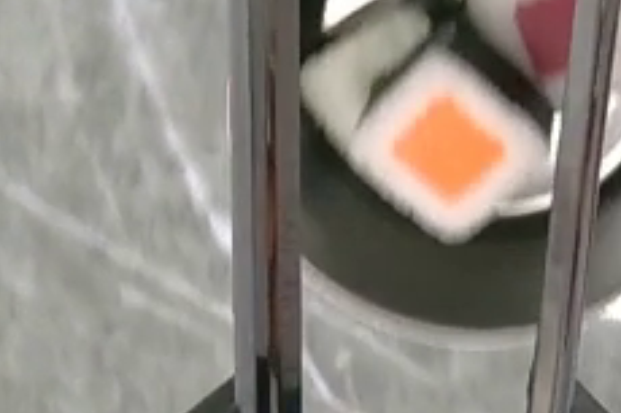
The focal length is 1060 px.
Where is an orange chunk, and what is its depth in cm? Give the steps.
Position in the image: (449, 152)
Endpoints: (417, 117), (480, 180)
Size in pixels = sqrt((480 - 417)^2 + (180 - 117)^2) = 89 px
True size ≈ 2.2 cm
Distance from the camera = focal length * true size / size in pixels = 1060 * 2.2 / 89 = 26.2 cm
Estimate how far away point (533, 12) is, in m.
0.265
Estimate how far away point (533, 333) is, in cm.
27.0
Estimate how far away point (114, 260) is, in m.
0.348
